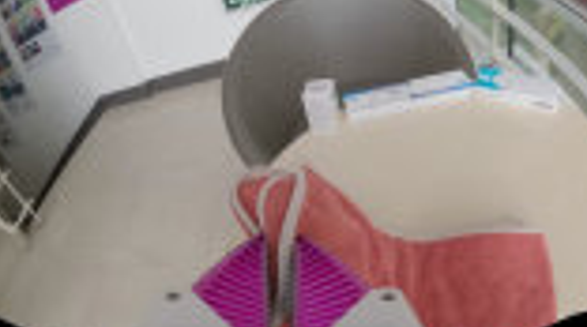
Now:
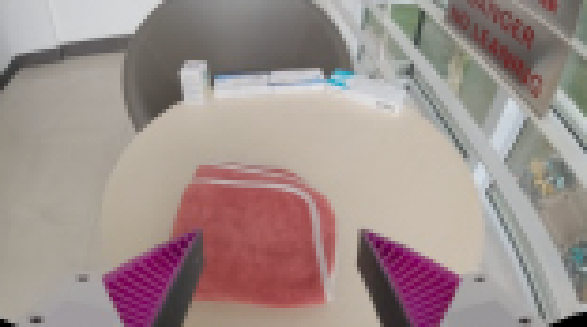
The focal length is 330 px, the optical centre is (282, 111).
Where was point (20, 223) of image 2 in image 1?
[120, 268]
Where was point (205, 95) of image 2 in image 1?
[337, 120]
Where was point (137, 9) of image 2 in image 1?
[224, 33]
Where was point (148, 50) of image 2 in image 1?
[246, 74]
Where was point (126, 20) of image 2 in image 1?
[214, 46]
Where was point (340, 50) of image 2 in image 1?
[456, 44]
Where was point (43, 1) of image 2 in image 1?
[120, 39]
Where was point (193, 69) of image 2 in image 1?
[319, 91]
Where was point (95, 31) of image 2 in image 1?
[183, 62]
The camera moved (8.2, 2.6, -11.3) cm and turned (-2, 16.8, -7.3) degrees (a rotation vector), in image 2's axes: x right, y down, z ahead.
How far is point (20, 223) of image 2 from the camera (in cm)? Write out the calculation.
Match in image 1: (120, 268)
Lens distortion: too large to triangulate
Estimated depth ≈ 113.1 cm
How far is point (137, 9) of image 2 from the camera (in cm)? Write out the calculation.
Match in image 1: (224, 33)
Lens distortion: too large to triangulate
Estimated depth ≈ 233.0 cm
